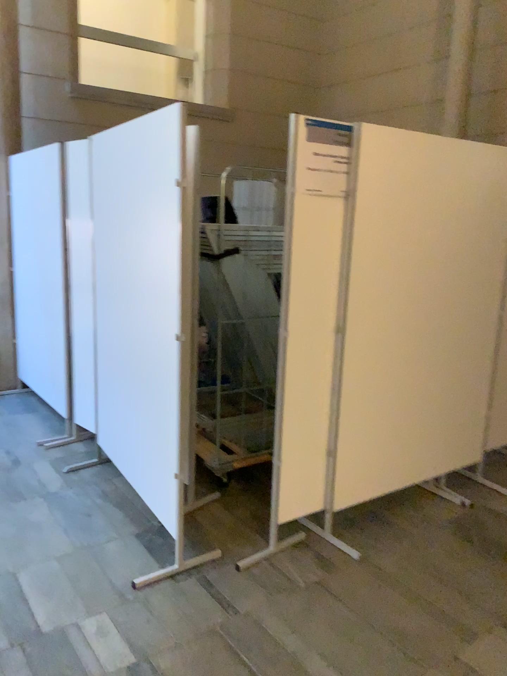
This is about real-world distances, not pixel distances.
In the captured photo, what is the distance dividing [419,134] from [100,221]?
1706 mm

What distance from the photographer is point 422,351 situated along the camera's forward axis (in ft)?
9.62

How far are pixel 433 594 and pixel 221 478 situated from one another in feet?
4.29

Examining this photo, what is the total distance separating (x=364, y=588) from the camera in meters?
2.36

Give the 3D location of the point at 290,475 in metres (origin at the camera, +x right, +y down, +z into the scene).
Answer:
(0.18, 0.67, 2.61)

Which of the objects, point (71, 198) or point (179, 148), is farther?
point (71, 198)

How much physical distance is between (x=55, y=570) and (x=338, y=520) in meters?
1.38

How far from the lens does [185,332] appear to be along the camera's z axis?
8.55ft

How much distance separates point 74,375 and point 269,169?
74.2 inches

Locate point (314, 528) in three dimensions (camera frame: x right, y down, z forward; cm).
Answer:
(30, 96, 272)

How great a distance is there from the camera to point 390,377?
9.29 feet

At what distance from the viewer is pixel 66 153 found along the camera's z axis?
347 centimetres

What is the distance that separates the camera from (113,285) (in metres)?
2.91

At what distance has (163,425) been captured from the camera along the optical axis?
2576 millimetres

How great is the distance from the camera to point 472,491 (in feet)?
10.7

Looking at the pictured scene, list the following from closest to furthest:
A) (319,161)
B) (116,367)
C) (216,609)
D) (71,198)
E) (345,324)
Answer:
(216,609), (319,161), (345,324), (116,367), (71,198)

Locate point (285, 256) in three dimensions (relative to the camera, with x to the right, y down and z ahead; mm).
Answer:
(140, -318, 2396)

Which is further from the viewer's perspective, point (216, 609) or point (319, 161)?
point (319, 161)

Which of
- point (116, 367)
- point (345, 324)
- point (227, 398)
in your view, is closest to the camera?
point (345, 324)

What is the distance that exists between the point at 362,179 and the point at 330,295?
532 mm

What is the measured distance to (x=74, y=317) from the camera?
3635 millimetres

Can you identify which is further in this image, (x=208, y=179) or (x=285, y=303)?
(x=208, y=179)

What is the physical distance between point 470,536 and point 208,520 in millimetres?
1304
